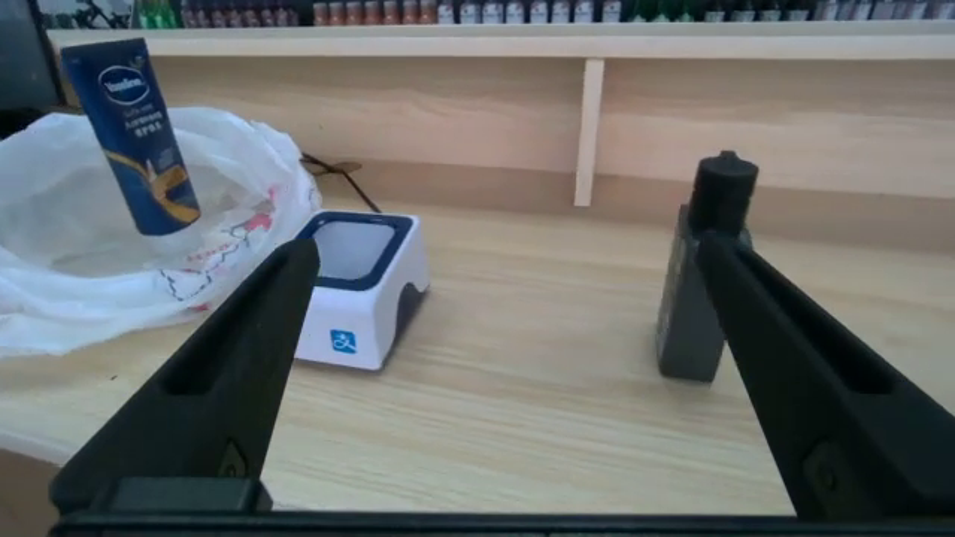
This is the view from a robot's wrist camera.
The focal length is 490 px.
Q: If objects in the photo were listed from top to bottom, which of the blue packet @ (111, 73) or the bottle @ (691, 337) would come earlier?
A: the blue packet
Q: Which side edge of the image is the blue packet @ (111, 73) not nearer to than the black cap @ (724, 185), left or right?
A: right
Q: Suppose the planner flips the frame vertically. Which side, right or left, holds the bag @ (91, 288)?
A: left
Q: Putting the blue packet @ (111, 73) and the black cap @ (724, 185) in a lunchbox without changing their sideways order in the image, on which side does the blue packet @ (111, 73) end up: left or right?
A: left
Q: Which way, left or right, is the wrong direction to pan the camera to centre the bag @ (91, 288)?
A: right
